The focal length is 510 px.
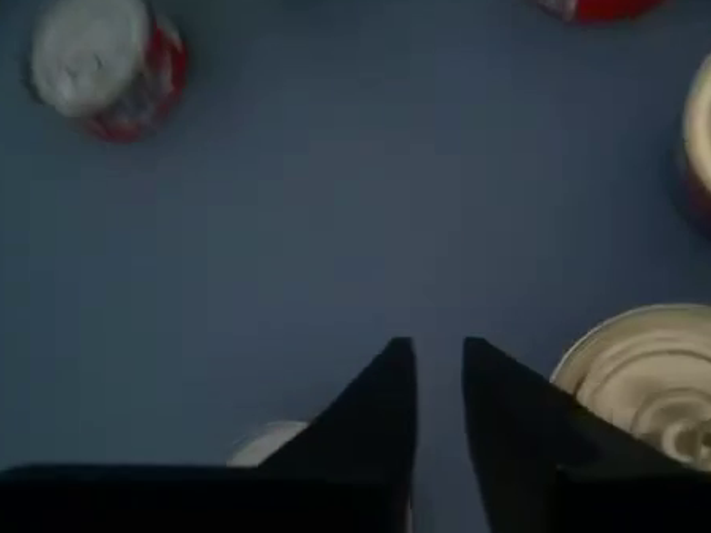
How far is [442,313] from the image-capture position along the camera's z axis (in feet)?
0.747

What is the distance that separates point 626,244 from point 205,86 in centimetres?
23.9

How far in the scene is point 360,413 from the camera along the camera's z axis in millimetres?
68

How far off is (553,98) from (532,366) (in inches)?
4.78

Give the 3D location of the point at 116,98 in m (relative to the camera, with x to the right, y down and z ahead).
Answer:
(-0.127, -0.090, 0.281)

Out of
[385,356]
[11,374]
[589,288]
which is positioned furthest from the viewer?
[11,374]

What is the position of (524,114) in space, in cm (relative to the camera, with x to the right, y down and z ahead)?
(7.9, -7.0, 23.2)

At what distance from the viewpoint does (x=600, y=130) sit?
0.718 feet

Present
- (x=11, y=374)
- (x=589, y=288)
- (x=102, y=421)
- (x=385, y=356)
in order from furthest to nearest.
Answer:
(x=11, y=374), (x=102, y=421), (x=589, y=288), (x=385, y=356)

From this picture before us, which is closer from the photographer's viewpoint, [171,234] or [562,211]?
[562,211]

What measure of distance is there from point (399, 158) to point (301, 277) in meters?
0.076

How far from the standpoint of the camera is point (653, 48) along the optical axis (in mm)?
218

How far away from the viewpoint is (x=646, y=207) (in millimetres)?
206

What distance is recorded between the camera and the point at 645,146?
0.693 ft

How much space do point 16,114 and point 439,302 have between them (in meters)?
0.304

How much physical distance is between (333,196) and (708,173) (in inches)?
6.30

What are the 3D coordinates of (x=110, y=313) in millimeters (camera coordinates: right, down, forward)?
(-135, 26, 292)

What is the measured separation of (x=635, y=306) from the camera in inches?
7.90

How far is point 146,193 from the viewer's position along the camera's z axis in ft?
0.981

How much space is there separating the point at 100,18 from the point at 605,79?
0.266 meters

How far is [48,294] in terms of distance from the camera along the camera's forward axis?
31.1cm

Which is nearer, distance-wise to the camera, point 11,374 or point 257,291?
point 257,291

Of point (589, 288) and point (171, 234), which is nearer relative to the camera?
point (589, 288)
